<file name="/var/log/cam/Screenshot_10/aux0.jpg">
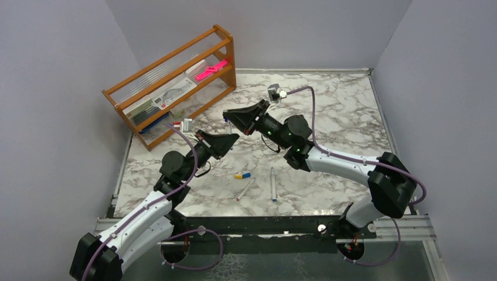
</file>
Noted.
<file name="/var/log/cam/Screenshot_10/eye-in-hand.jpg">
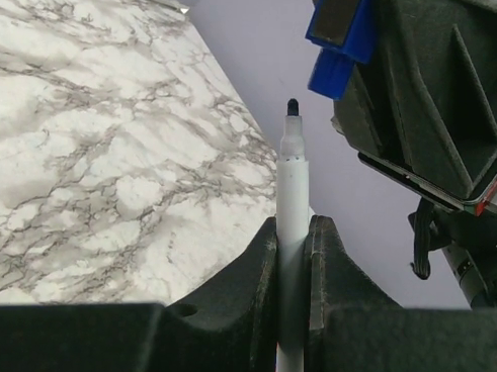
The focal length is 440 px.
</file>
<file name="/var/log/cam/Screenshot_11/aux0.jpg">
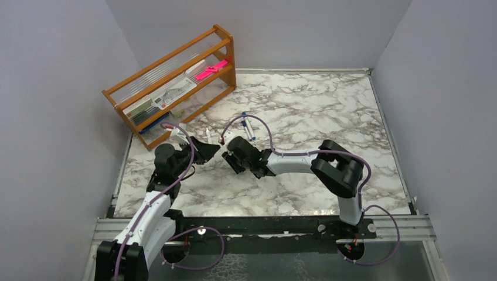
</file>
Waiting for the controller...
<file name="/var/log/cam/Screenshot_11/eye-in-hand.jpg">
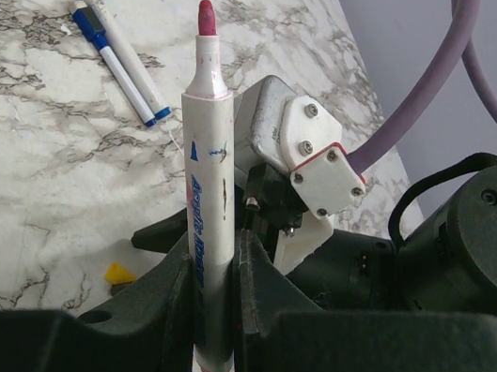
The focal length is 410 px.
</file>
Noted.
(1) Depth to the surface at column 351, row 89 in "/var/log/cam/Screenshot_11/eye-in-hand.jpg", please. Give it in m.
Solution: 0.718
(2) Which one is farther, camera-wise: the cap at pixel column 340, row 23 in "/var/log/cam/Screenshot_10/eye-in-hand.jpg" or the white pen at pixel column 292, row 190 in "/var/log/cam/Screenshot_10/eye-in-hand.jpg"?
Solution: white pen
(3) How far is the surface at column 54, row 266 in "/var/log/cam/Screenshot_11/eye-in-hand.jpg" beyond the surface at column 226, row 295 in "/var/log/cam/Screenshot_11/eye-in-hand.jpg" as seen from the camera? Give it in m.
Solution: 0.132
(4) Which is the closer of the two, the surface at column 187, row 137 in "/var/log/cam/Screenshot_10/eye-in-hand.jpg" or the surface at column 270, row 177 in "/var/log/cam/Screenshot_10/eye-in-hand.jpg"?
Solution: surface at column 187, row 137 in "/var/log/cam/Screenshot_10/eye-in-hand.jpg"
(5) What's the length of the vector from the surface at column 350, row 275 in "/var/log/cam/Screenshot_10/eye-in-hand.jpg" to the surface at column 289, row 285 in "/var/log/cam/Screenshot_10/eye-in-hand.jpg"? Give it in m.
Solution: 0.021
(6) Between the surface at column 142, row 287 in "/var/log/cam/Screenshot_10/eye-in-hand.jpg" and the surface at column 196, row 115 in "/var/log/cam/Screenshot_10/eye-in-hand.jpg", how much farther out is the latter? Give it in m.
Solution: 0.265
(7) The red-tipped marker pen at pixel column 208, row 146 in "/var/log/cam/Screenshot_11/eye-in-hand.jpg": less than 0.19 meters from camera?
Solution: yes
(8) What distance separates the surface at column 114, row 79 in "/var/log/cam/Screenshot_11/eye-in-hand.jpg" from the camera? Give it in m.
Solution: 0.326
